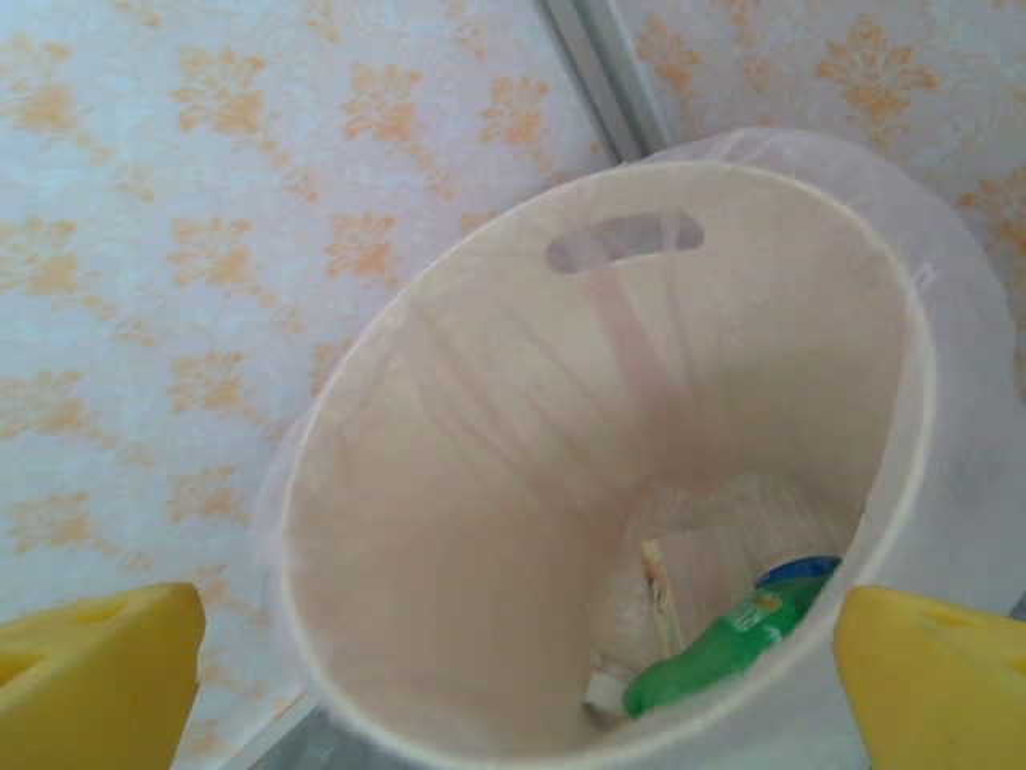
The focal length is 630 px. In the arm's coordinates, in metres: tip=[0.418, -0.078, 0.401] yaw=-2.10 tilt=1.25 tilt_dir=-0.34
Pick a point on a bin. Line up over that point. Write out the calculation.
Bin: pixel (746, 300)
Spot straight below the gripper: (702, 738)
Offset right in the image ≈ 0.042 m
Offset up in the image ≈ 0.213 m
Image right, in the arm's axes = (cos(yaw), sin(yaw)) = (cos(-2.10), sin(-2.10)) = (-0.505, -0.863)
Image up, in the arm's axes = (-sin(yaw), cos(yaw)) = (0.863, -0.505)
Move = offset right × image right + offset up × image up = 0.042 × (-0.505, -0.863) + 0.213 × (0.863, -0.505) = (0.163, -0.144) m
Goal = tip + move = (0.418, -0.078) + (0.163, -0.144) = (0.581, -0.222) m
Length of the move = √(0.163² + (-0.144)²) = 0.217 m
Lined up before the move (within 0.02 m)? 0.217 ≥ 0.02, so no
